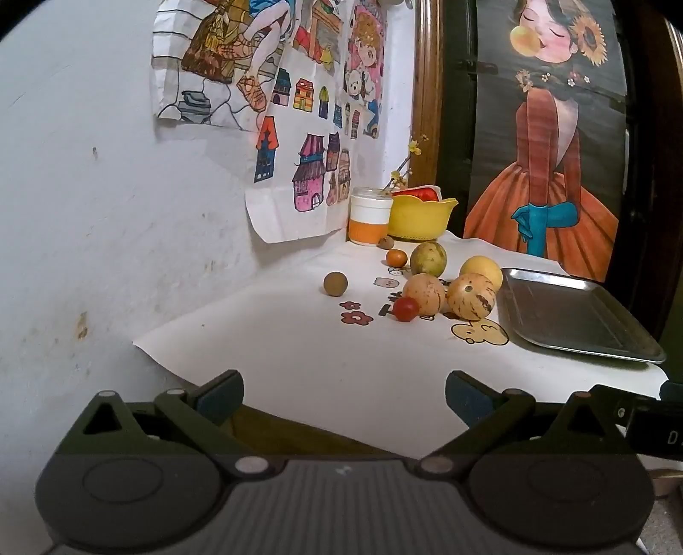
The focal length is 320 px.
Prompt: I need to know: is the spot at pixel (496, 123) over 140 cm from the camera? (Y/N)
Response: N

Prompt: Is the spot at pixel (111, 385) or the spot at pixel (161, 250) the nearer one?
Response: the spot at pixel (111, 385)

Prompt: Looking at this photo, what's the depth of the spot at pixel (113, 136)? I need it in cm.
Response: 15.7 cm

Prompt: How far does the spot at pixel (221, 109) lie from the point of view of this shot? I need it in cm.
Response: 25.0 cm

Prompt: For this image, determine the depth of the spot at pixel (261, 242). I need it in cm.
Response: 36.8 cm

